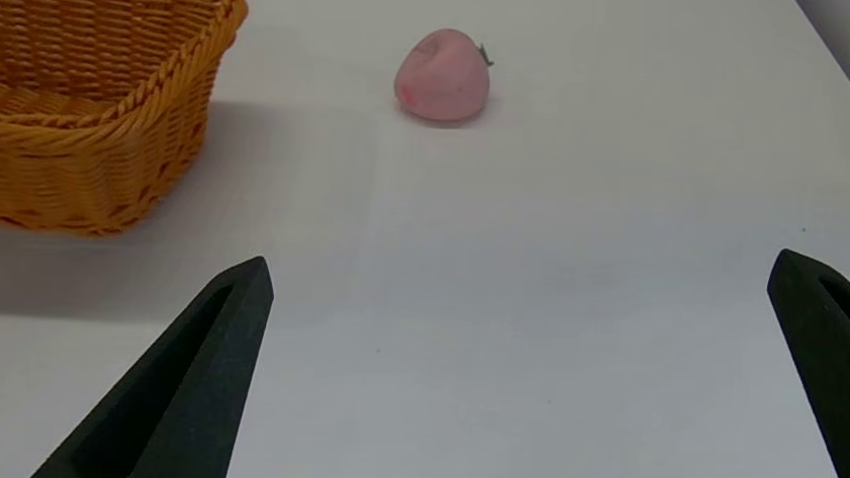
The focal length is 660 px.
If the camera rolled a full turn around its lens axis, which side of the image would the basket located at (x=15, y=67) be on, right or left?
left

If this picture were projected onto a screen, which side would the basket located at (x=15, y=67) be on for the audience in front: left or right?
left

